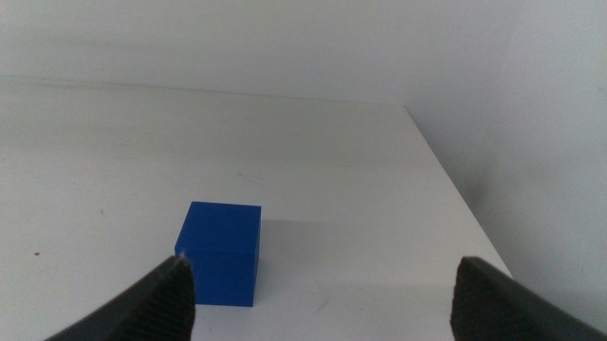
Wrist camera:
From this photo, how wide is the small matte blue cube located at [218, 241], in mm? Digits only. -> 51
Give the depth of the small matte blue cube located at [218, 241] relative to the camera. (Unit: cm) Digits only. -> 27.4
